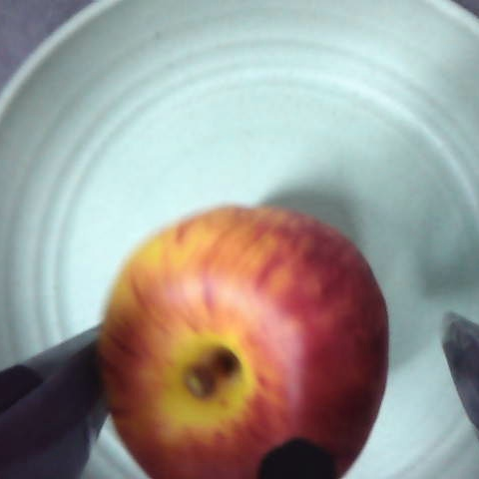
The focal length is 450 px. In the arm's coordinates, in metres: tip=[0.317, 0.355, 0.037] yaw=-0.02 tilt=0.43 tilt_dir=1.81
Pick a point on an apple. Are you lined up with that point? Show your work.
Apple: pixel (247, 340)
Where the gripper would land: (290, 325)
Offset right in the image ~ -0.003 m
Offset up in the image ~ 0.005 m (measured parallel to the ground, though from here the point appears below the landing spot)
Image right, in the arm's axes = (cos(yaw), sin(yaw)) = (cos(-0.02), sin(-0.02)) = (1.000, -0.020)
Image up, in the arm's axes = (-sin(yaw), cos(yaw)) = (0.020, 1.000)
Move = offset right * image right + offset up * image up = -0.003 * (1.000, -0.020) + 0.005 * (0.020, 1.000) = (-0.003, 0.005) m
New position = tip + move = (0.317, 0.355) + (-0.003, 0.005) = (0.314, 0.360) m
Length of the move = sqrt((-0.003)**2 + 0.005**2) = 0.006 m
Lined up (within 0.02 m)? 0.006 < 0.02, so yes
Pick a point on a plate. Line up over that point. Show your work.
Plate: pixel (263, 100)
Where the gripper would land: (290, 325)
Offset right in the image ~ -0.011 m
Offset up in the image ~ 0.072 m
Image right, in the arm's axes = (cos(yaw), sin(yaw)) = (cos(-0.02), sin(-0.02)) = (1.000, -0.020)
Image up, in the arm's axes = (-sin(yaw), cos(yaw)) = (0.020, 1.000)
Move = offset right * image right + offset up * image up = -0.011 * (1.000, -0.020) + 0.072 * (0.020, 1.000) = (-0.010, 0.072) m
New position = tip + move = (0.317, 0.355) + (-0.010, 0.072) = (0.307, 0.427) m
Length of the move = sqrt((-0.010)**2 + 0.072**2) = 0.073 m
Lined up already (within 0.02 m)? 0.073 >= 0.02, so no
